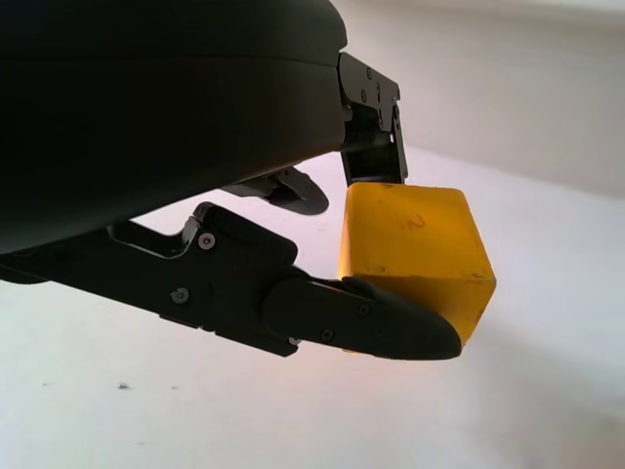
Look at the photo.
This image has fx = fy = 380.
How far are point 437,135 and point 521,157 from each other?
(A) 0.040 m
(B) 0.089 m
(B)
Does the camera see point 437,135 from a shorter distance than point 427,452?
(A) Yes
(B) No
(B)
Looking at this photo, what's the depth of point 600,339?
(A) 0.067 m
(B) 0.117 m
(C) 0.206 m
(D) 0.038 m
(C)
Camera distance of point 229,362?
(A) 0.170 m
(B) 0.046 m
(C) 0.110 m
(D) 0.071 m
(A)
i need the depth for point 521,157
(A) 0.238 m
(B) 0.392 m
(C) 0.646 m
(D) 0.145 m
(B)
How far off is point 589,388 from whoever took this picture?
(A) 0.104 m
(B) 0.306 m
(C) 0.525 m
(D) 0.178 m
(D)
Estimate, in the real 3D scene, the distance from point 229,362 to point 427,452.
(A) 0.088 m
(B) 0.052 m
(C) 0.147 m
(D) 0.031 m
(A)
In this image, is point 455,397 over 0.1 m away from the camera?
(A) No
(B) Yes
(B)
